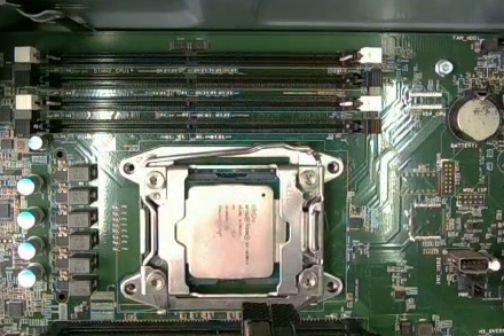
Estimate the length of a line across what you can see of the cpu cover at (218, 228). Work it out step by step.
Real size ~ 8.2 cm
Endpoints: (143, 229), (324, 227)
Size in pixels = sqrt((324 - 143)**2 + (229 - 227)**2) = 181 px
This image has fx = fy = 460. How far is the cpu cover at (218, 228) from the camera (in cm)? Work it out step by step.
Depth = focal length * real size / size in pixels = 460 * 8.2 / 181 = 20.8 cm
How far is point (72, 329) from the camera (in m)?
0.206
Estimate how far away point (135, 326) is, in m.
0.209
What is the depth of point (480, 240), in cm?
21.4
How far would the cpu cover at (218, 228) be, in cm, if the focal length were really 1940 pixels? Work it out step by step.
Depth = focal length * real size / size in pixels = 1940 * 8.2 / 181 = 87.9 cm
